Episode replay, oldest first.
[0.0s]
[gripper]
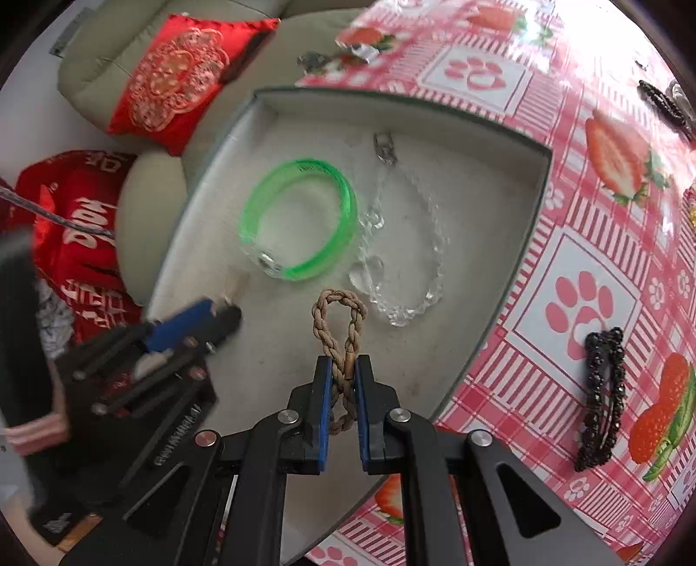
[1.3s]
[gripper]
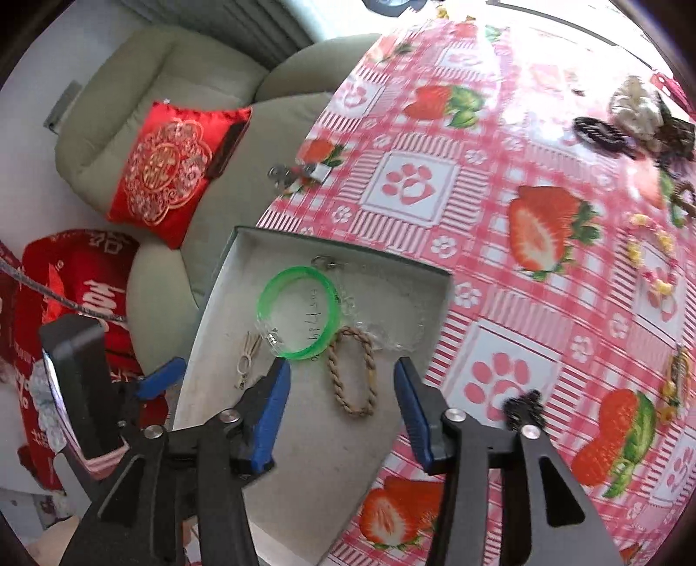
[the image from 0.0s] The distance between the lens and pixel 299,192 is 16 cm.
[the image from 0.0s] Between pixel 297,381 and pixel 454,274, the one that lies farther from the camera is pixel 297,381.
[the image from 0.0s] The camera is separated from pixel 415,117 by 12 cm.
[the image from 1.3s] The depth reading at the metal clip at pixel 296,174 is 28 cm.
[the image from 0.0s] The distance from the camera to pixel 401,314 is 13 cm.
